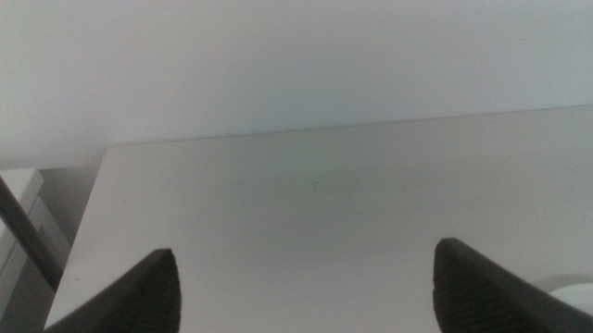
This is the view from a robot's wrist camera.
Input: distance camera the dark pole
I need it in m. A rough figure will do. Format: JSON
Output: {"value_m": 0.41}
